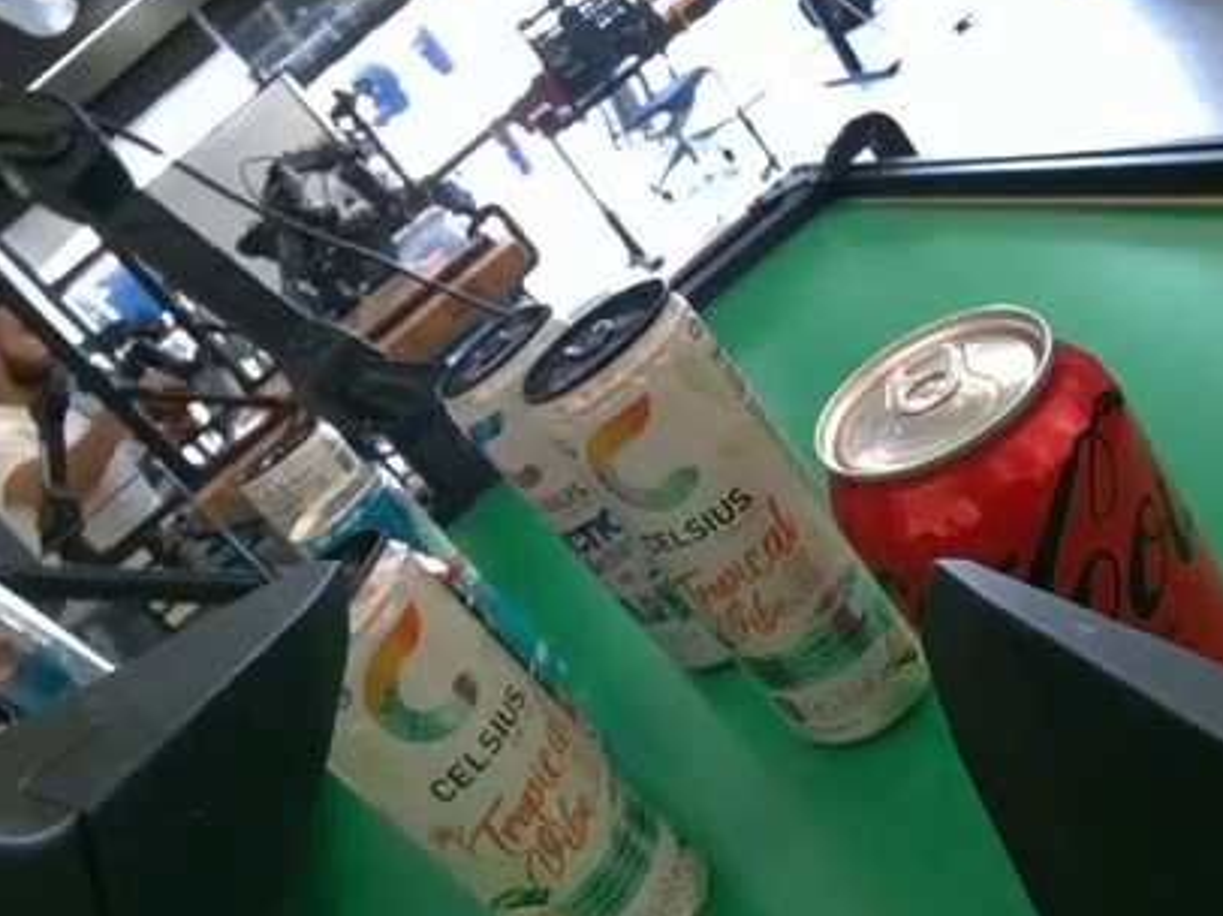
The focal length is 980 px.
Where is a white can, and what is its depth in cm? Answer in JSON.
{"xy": [643, 402], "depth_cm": 28.0}
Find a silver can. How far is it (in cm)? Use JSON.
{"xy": [468, 757], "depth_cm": 26.6}
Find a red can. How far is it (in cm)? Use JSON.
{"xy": [989, 462], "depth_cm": 19.6}
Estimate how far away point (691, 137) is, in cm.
349.2
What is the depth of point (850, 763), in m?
0.32
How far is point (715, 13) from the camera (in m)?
3.45
